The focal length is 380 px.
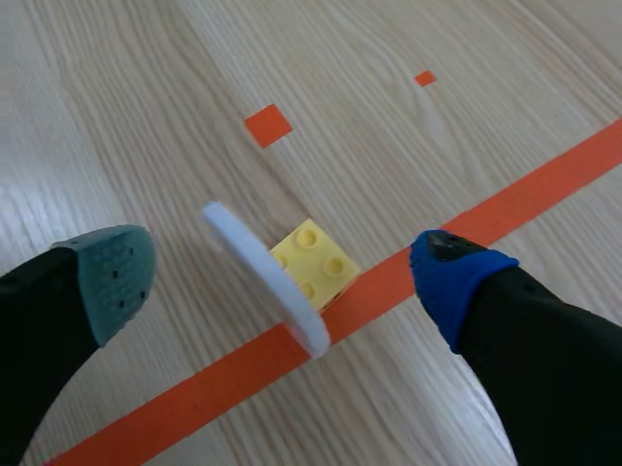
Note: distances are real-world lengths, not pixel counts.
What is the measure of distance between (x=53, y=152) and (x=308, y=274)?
5.94 inches

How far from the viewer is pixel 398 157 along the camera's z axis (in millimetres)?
195

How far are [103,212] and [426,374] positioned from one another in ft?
0.55

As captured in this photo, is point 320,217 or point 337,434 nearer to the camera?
point 337,434

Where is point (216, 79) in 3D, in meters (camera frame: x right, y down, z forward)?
(-0.056, -0.084, 0.210)

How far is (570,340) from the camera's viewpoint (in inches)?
2.55

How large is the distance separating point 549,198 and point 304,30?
163 mm

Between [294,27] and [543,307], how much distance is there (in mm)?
208

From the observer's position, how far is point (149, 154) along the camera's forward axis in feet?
0.64

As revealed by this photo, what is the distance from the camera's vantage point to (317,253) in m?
0.16

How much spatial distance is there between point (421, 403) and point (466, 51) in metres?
0.19

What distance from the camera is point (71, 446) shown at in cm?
15.3

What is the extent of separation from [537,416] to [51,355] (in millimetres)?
105

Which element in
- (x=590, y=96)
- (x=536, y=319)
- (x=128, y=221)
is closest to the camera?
(x=536, y=319)

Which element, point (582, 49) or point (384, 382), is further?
point (582, 49)

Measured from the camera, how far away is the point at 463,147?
0.20 meters

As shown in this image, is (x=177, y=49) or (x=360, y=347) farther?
(x=177, y=49)

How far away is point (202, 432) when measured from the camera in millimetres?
155

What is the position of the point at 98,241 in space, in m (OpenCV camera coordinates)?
(-0.058, 0.003, 0.100)

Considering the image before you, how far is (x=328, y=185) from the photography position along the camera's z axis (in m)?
0.19

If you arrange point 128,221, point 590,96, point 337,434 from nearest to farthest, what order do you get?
point 337,434
point 128,221
point 590,96

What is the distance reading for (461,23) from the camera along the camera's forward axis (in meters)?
0.22

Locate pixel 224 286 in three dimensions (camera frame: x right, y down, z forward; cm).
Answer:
(-4.2, 2.6, 17.4)
